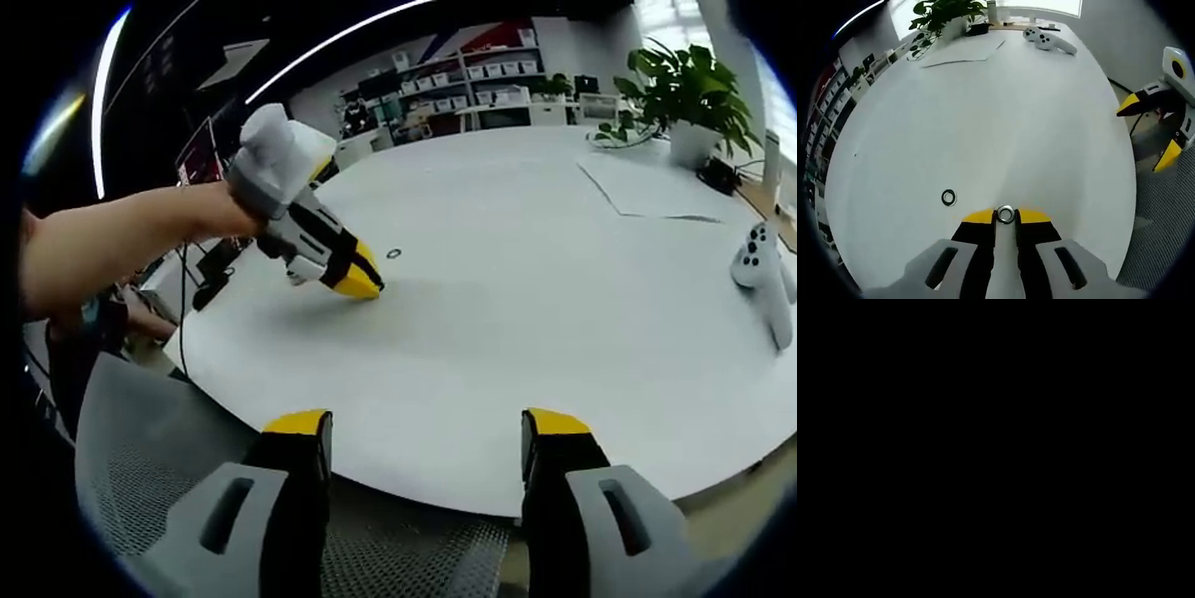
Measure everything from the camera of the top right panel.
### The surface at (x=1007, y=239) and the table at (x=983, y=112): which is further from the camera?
Of the surface at (x=1007, y=239) and the table at (x=983, y=112), the one farther from the camera is the table at (x=983, y=112).

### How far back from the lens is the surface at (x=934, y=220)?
The depth of the surface at (x=934, y=220) is 121 mm.

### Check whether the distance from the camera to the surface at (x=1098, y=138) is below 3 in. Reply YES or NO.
NO

